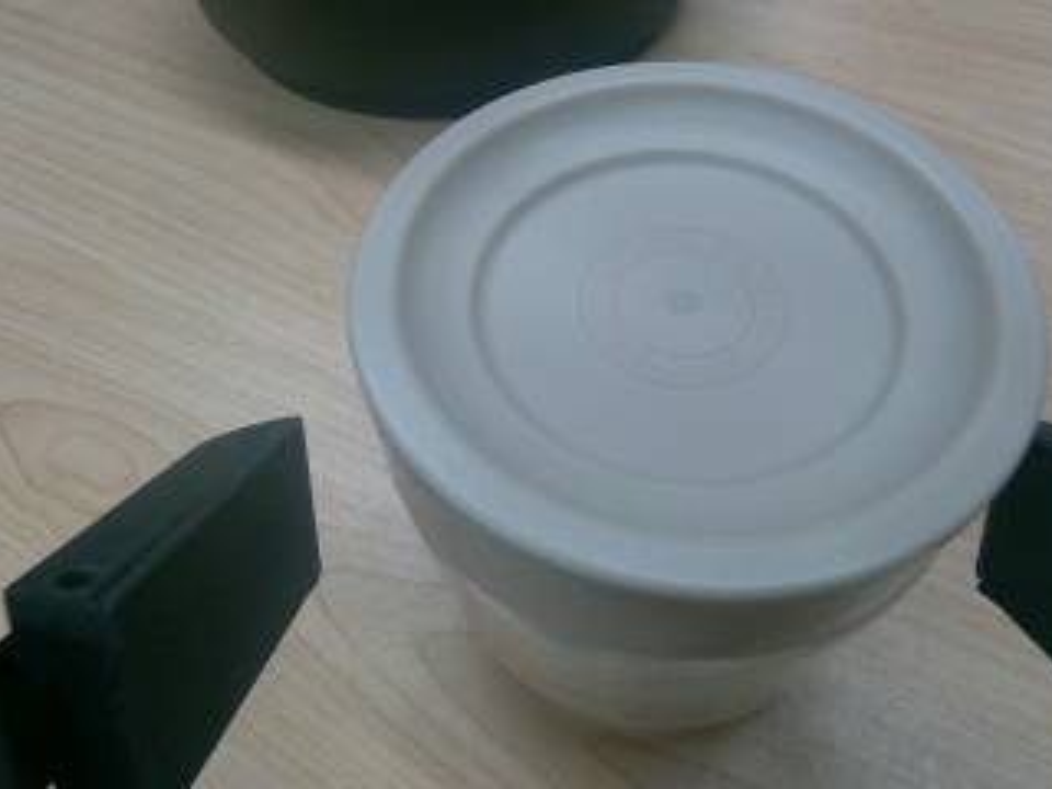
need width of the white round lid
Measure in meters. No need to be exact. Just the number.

0.08

